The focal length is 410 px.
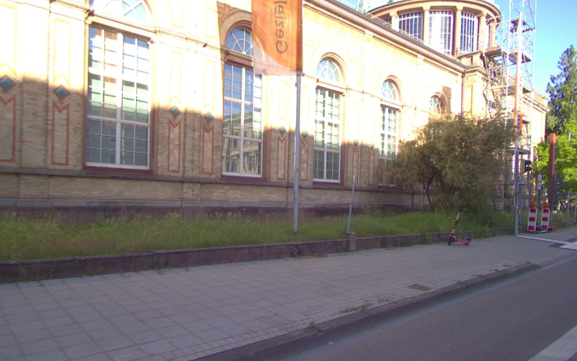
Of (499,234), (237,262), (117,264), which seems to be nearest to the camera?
(117,264)

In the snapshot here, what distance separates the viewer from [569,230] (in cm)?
2152

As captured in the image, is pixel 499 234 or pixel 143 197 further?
pixel 499 234

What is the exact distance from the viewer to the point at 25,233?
234 inches

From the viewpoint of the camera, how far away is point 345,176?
783 inches

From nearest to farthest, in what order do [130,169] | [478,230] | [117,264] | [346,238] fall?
[117,264] < [346,238] < [130,169] < [478,230]

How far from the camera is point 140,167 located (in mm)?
13092

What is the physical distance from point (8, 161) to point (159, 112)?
183 inches

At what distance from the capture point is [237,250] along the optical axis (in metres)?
8.17

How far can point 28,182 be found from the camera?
34.3 ft

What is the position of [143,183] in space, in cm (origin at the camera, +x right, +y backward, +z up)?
(-467, -1278, -8)

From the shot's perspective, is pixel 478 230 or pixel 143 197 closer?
pixel 143 197

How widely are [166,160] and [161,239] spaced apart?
20.9ft

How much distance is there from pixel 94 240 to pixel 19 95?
6234 mm

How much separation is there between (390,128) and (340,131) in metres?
4.28

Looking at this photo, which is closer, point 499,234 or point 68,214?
point 68,214

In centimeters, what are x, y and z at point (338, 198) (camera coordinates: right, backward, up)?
(231, -1925, -84)

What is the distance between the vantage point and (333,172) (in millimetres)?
22079

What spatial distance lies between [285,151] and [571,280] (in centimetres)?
1069

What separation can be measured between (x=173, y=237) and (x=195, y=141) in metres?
6.74

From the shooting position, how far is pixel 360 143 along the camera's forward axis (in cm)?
2051

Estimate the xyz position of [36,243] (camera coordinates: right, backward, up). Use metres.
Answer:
(-4.03, -6.17, -0.97)

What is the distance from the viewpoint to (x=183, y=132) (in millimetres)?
13830
